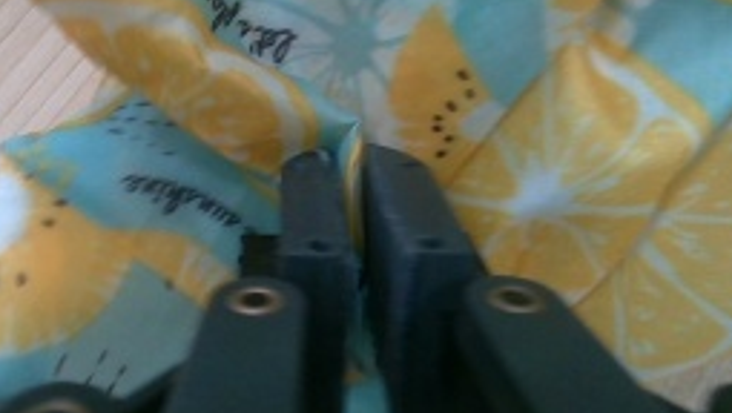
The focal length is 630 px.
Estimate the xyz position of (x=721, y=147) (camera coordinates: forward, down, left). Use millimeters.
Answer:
(114, -10, -60)

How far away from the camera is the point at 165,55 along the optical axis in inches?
4.07

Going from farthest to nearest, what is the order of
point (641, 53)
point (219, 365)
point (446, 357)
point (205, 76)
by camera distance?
point (641, 53)
point (205, 76)
point (446, 357)
point (219, 365)

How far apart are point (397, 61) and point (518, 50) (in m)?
0.03

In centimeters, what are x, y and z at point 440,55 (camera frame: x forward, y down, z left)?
(12.9, -3.1, -1.5)

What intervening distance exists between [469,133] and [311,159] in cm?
3.3

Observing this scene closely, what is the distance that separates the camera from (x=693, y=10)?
0.420 feet

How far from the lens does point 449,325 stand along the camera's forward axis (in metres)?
0.08

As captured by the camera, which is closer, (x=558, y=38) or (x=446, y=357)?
(x=446, y=357)

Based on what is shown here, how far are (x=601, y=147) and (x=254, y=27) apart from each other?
0.07 m

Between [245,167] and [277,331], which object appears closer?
[277,331]

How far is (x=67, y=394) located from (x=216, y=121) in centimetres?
6.1

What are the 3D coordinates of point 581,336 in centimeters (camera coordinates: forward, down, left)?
(6.9, 1.3, -2.2)

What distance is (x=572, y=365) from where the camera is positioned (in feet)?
0.21

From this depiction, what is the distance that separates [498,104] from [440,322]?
2.29 inches

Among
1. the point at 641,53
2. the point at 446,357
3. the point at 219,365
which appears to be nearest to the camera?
the point at 219,365

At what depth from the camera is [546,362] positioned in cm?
6.5

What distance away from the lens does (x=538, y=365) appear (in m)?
0.06

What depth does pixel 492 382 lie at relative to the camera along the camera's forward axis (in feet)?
0.22

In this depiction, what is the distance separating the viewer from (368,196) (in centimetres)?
9.9

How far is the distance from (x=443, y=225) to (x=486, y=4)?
68mm

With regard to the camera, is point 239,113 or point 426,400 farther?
point 239,113

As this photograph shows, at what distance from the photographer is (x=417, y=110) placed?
124mm
